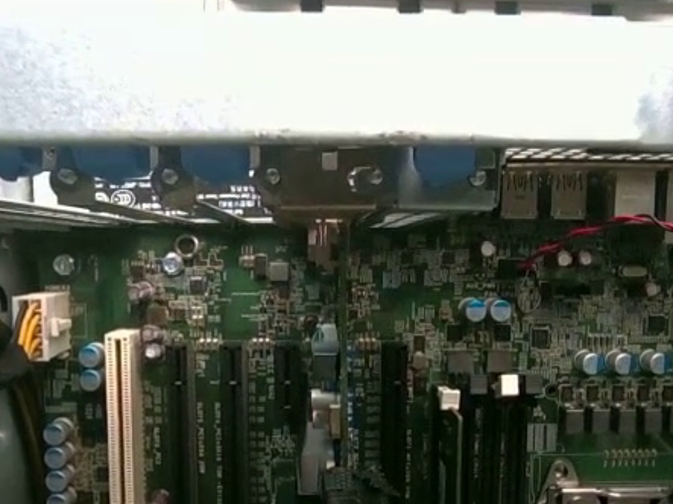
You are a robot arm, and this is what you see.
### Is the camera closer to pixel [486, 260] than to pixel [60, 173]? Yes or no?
no

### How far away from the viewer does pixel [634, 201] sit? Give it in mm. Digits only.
205

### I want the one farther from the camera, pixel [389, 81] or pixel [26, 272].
pixel [26, 272]

